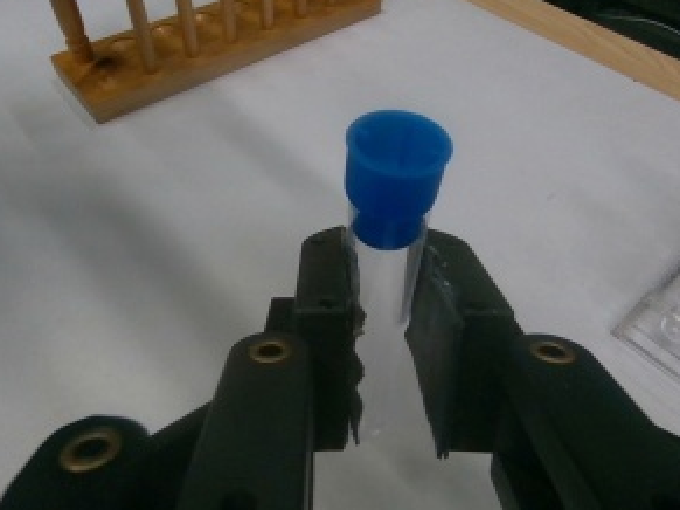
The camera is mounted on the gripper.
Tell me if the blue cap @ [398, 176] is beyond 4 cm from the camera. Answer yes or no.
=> yes
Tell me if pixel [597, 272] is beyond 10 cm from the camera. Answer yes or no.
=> yes
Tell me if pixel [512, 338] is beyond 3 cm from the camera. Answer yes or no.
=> yes
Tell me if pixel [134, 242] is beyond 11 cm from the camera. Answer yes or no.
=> yes
